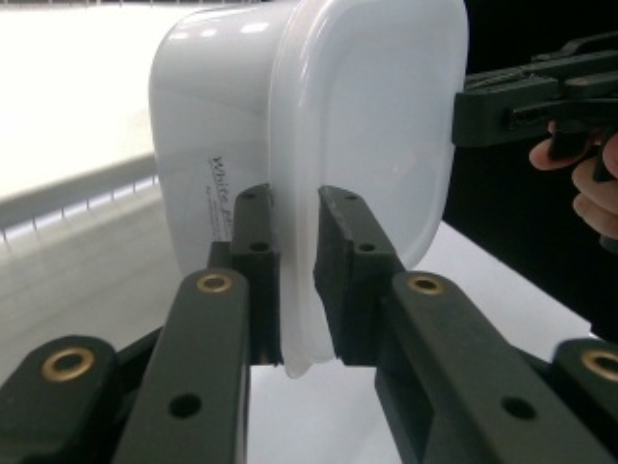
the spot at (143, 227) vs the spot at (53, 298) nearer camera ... the spot at (53, 298)
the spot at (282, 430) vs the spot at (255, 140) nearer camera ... the spot at (255, 140)
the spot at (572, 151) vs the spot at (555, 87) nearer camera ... the spot at (555, 87)
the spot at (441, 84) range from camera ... 18.1 centimeters
